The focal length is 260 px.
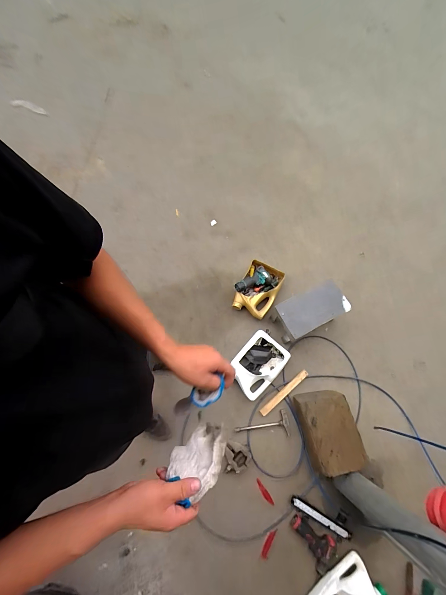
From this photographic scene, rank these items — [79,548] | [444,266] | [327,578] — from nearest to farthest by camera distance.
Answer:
[79,548] < [327,578] < [444,266]

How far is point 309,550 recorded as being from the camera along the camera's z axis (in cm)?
110.1

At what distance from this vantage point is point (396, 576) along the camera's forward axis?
1.120 meters

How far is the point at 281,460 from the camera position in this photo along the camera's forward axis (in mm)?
1217

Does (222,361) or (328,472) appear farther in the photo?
(328,472)

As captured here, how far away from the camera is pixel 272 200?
1689 mm

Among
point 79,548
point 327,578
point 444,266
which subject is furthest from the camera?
point 444,266

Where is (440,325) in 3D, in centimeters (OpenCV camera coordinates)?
(115.7, 15.1, 136.2)

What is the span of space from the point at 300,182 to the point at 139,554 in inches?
82.74

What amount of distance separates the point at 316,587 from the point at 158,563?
669 millimetres

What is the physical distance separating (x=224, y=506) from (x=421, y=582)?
2.722 ft

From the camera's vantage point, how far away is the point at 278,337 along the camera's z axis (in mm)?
1394

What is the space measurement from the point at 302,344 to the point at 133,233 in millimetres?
1167

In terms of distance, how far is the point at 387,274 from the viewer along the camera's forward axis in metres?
1.437

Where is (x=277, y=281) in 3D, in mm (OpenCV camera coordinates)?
(305, -90, 1433)

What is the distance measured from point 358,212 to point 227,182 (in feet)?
3.368

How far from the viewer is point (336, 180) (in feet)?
4.995

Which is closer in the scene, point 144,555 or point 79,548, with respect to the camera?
point 79,548

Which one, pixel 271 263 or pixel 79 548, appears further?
pixel 271 263

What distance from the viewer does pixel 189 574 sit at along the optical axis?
1094 mm

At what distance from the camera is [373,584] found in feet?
3.438

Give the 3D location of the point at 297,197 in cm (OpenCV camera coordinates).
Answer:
(47.6, -64.1, 163.7)

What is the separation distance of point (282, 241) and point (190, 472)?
4.562ft
